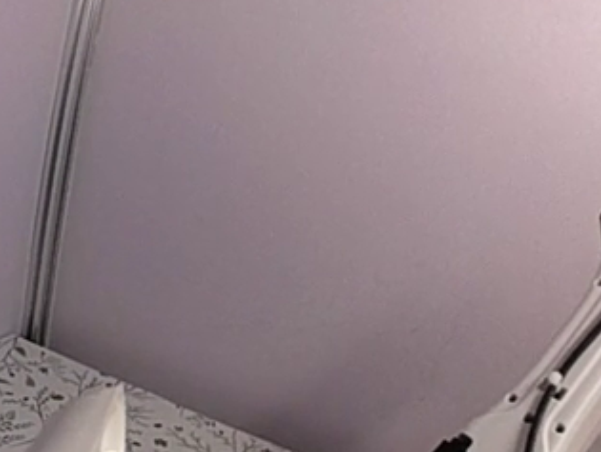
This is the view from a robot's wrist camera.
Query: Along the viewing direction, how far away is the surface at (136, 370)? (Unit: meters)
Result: It's 0.896 m away.
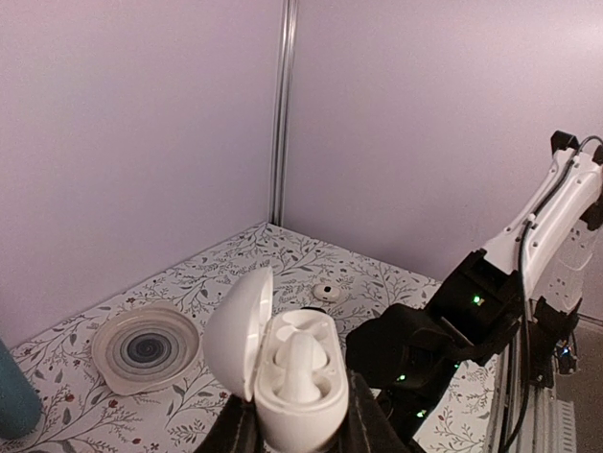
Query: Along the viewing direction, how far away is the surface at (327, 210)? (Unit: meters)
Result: It's 0.923 m away.
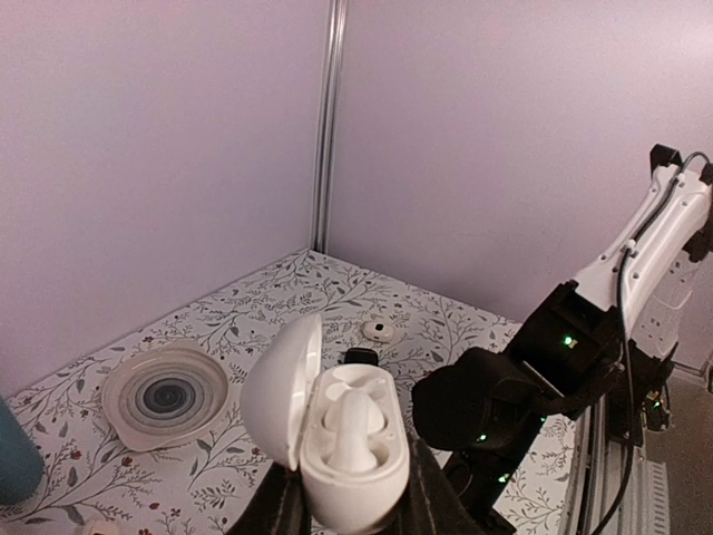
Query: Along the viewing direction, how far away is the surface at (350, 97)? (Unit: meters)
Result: It's 0.835 m away.
